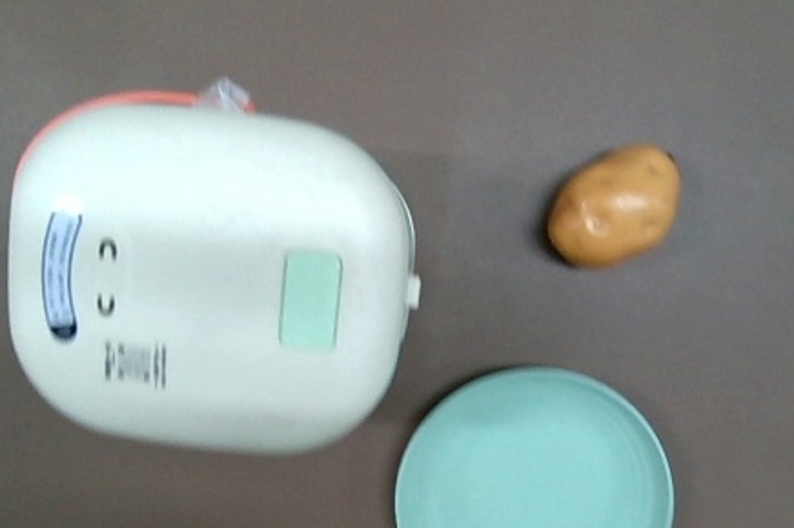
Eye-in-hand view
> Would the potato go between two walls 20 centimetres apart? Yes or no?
yes
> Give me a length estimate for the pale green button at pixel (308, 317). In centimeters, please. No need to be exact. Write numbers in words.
four centimetres
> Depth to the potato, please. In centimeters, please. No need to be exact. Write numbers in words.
forty-four centimetres
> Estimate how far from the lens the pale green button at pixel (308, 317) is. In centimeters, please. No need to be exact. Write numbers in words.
thirty-two centimetres
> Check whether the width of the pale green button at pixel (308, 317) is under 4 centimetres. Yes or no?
yes
